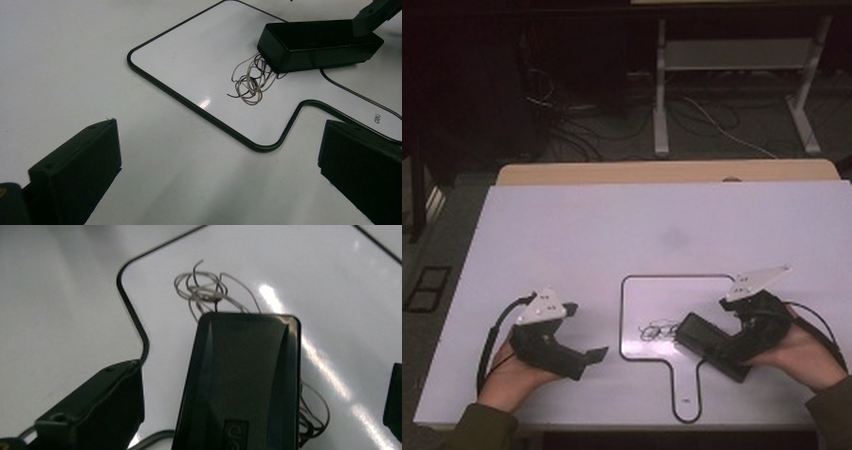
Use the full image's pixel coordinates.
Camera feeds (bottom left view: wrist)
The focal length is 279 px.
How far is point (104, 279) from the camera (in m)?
0.20
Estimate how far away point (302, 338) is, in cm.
15.7
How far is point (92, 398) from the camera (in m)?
0.07
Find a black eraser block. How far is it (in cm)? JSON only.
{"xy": [236, 408], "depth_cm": 11.3}
